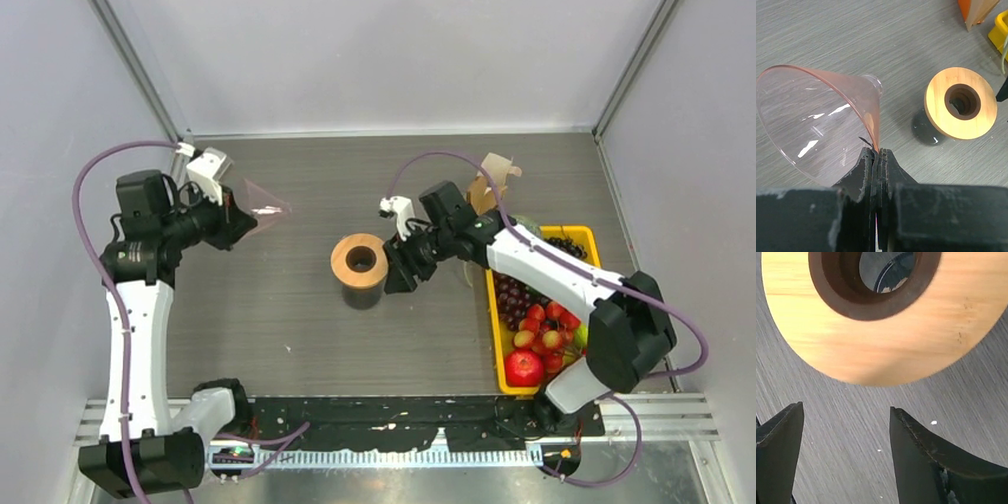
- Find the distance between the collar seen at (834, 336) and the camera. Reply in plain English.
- Its depth is about 13.4 centimetres.
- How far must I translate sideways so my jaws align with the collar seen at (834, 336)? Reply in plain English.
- 0.4 centimetres left, approximately.
